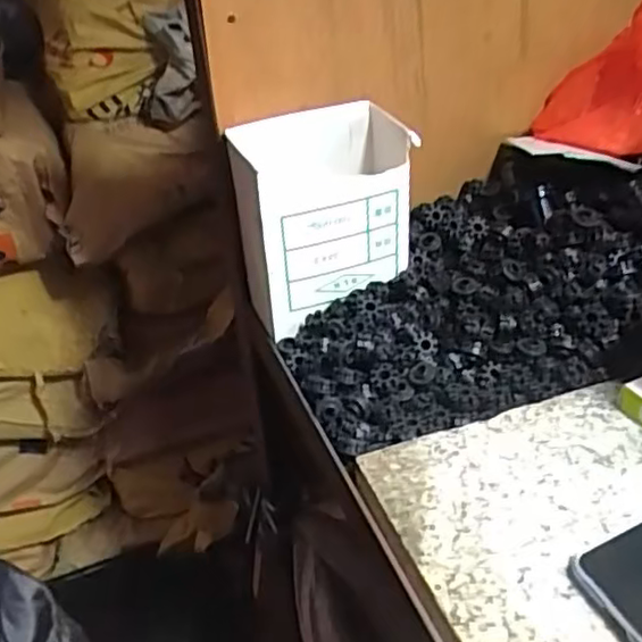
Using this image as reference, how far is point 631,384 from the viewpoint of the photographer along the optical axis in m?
0.46

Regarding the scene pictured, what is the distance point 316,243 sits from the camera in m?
0.54

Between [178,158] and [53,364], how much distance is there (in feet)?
1.12

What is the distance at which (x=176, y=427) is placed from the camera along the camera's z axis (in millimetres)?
1220

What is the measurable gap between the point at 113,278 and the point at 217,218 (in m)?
0.20

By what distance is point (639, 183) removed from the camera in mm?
548

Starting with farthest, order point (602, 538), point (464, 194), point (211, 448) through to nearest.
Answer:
point (211, 448)
point (464, 194)
point (602, 538)

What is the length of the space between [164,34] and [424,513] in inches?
27.71

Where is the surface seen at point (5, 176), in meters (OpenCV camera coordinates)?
(-0.396, -0.181, 0.903)

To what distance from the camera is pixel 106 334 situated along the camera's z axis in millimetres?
1044

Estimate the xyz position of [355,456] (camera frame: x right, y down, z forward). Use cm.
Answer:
(2.0, 8.2, 45.4)

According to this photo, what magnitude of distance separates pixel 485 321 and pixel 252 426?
77.6 cm

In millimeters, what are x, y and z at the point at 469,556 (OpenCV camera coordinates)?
(75, 119, 382)

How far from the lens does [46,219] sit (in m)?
0.94

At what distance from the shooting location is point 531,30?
0.58 meters

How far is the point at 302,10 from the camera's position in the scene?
50.1 cm

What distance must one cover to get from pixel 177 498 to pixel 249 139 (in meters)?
0.89

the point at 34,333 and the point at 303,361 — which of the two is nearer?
the point at 303,361

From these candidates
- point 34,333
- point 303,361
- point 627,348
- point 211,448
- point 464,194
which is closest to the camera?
point 627,348

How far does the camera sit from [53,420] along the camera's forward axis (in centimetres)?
111.9

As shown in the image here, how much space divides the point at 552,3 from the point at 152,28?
0.52 meters

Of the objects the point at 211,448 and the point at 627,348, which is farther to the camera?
the point at 211,448
